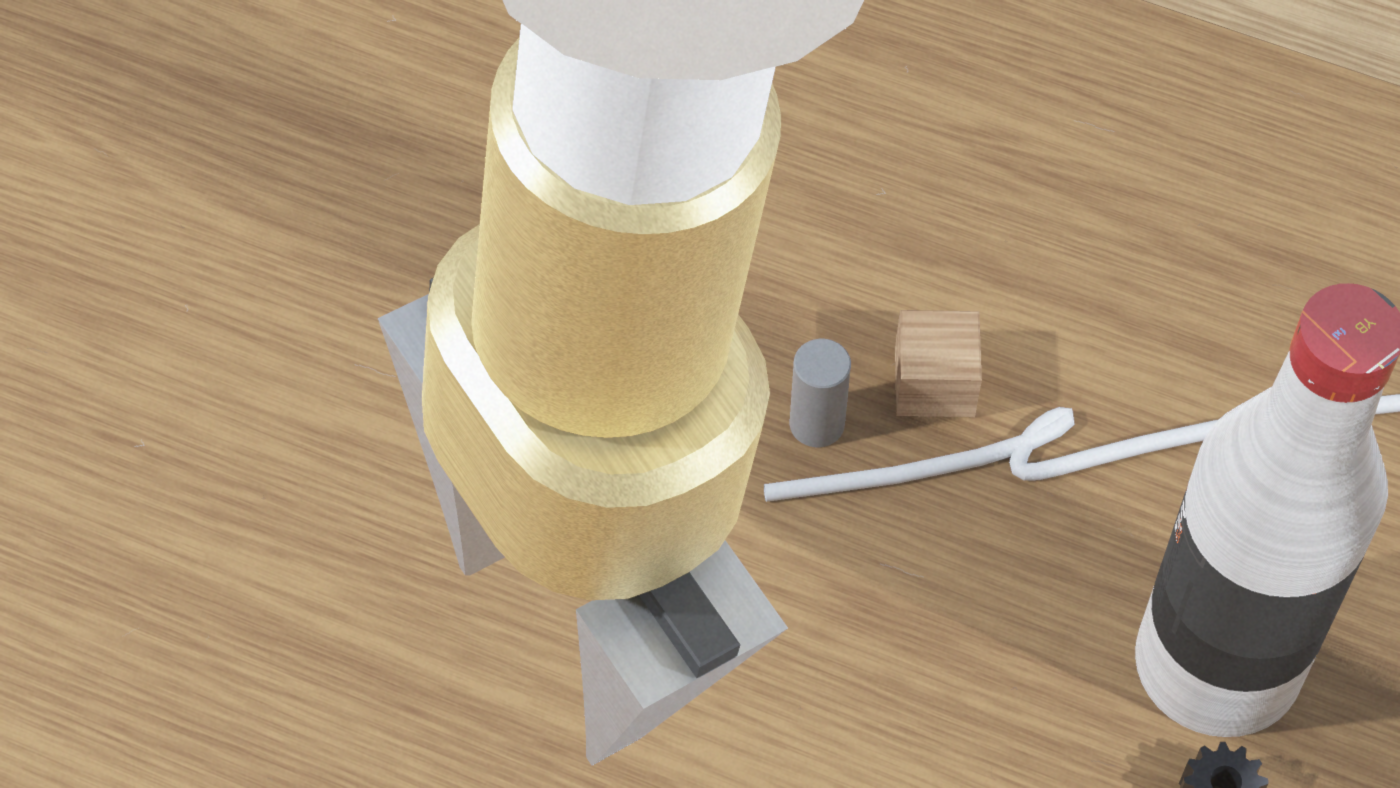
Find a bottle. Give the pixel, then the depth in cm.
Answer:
(1273, 525), 87.1 cm

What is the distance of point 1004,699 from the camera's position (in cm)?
100.6

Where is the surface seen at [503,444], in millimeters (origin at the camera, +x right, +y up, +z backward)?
(-35, -9, -510)

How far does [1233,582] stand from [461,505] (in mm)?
366

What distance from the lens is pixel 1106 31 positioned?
115.0 centimetres

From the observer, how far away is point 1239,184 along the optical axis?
1114mm

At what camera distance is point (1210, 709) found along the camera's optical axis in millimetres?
982

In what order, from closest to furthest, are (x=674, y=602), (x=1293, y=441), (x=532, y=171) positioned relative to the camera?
(x=532, y=171) < (x=674, y=602) < (x=1293, y=441)

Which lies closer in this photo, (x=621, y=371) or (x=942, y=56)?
(x=621, y=371)

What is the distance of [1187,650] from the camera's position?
95.7 cm

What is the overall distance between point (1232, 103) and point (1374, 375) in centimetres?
34.3

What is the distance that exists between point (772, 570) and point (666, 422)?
528mm

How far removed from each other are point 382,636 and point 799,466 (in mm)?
165

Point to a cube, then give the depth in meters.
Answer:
(938, 363), 1.039 meters

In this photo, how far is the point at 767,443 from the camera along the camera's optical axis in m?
1.056

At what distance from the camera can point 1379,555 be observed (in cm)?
103.5

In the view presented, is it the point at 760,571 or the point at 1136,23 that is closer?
the point at 760,571

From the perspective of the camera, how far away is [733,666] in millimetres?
569

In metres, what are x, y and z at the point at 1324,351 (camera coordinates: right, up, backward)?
(0.178, 0.012, -0.809)
